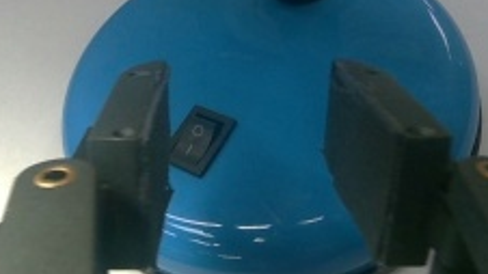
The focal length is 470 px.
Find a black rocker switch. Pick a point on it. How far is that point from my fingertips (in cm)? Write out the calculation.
Where the fingertips would meet: pixel (252, 130), depth ≈ 11.2 cm
Black rocker switch: pixel (204, 130), depth ≈ 13.8 cm
Forward = object depth − fingertip depth = 13.8 − 11.2 = 2.6 cm
Right of the fingertips ≈ -1.2 cm
Down from the fingertips ≈ 0.1 cm
Distance = √(forward² + right² + down²) = √(2.6² + (-1.2)² + 0.1²) = 2.9 cm
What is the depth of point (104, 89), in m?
0.157
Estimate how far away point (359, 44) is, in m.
0.148
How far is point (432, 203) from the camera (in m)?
0.075
